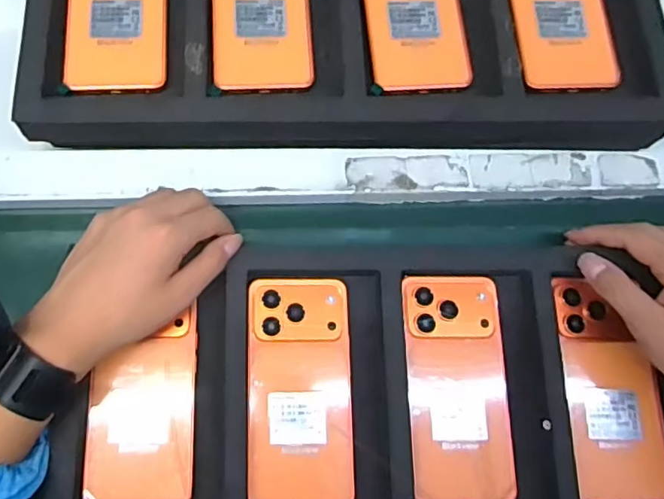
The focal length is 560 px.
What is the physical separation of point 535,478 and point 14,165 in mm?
458

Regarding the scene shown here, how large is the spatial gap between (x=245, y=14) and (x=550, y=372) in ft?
1.159

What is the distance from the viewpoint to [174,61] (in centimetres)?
41.1

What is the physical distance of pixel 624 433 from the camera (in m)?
0.440

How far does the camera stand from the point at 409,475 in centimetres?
40.3

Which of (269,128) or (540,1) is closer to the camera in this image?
(269,128)

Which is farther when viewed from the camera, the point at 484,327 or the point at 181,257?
the point at 484,327

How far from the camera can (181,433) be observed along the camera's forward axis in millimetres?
396

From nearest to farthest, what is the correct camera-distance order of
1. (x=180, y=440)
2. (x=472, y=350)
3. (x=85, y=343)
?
(x=85, y=343) < (x=180, y=440) < (x=472, y=350)

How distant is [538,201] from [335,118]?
0.199 metres

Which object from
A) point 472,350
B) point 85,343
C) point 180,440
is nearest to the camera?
point 85,343

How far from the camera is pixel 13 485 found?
33.6cm

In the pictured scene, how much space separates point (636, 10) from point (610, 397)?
0.986ft

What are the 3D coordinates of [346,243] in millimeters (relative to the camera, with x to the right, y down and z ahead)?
(10, -5, 454)

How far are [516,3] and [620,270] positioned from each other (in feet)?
0.727

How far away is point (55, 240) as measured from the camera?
44.1 cm

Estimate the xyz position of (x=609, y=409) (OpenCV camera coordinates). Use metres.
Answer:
(0.205, 0.119, 0.444)

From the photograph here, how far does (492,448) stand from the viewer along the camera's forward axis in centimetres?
42.3

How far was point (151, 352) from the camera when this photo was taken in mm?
408

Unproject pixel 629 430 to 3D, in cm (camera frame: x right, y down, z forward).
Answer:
(21.7, 13.3, 44.1)

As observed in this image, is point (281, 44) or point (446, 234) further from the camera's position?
point (446, 234)

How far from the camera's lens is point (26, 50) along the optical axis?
38.2cm

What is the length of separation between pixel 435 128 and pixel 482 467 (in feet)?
0.812
